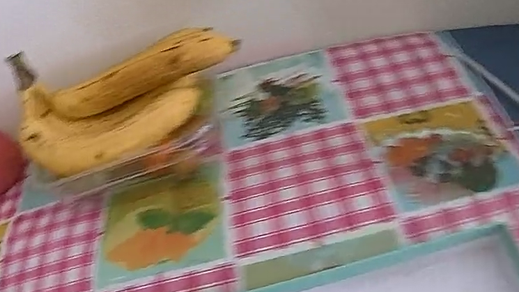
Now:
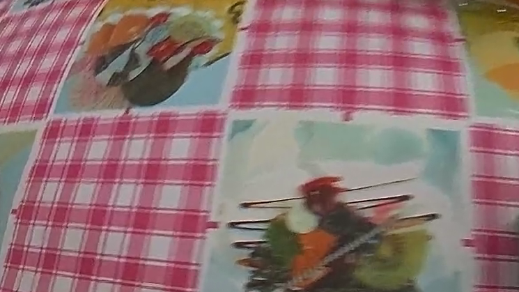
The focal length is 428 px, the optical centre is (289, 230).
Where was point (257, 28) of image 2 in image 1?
[5, 261]
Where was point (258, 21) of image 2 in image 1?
[6, 255]
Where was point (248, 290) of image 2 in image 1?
out of view
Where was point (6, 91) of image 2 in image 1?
out of view
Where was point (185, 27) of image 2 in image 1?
out of view
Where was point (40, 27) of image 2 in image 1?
out of view
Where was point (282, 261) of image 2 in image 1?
out of view
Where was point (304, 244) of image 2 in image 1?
out of view
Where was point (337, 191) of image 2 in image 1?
out of view
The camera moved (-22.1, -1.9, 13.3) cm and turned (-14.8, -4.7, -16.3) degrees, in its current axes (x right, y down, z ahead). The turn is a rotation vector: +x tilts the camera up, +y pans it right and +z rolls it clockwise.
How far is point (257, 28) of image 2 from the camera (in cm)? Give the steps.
Match in image 1: (5, 261)
Lens distortion: too large to triangulate
Depth by eye ≈ 23.9 cm
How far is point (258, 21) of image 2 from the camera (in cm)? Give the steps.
Match in image 1: (6, 255)
Lens distortion: too large to triangulate
Depth by eye ≈ 24.1 cm
